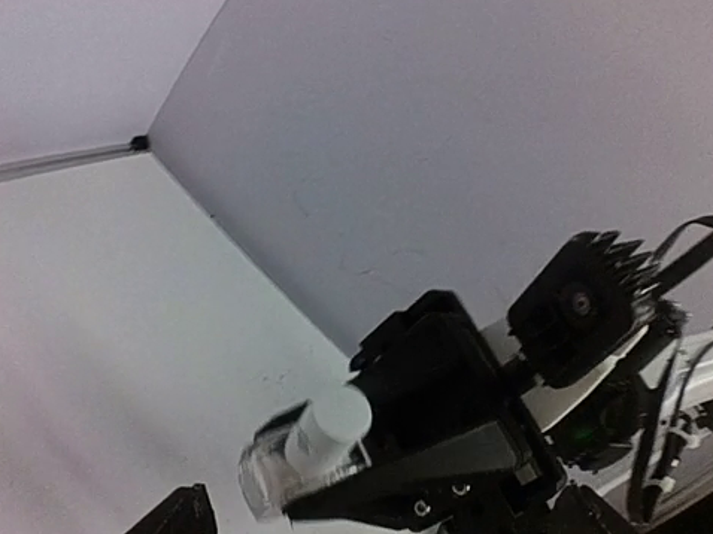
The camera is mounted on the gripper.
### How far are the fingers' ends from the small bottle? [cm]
The Euclidean distance from the gripper fingertips to the small bottle is 4.1 centimetres.

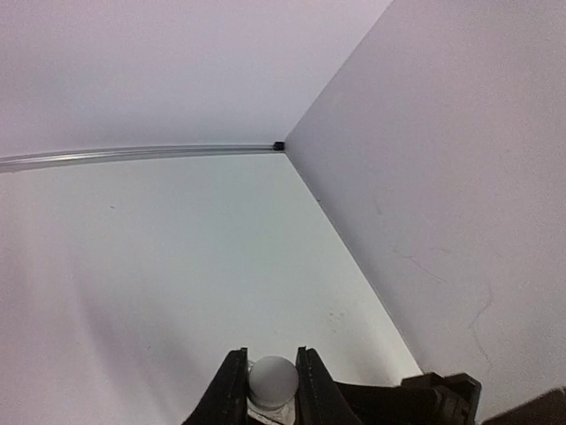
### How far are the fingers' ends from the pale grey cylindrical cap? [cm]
The Euclidean distance from the gripper fingertips to the pale grey cylindrical cap is 1.4 centimetres.

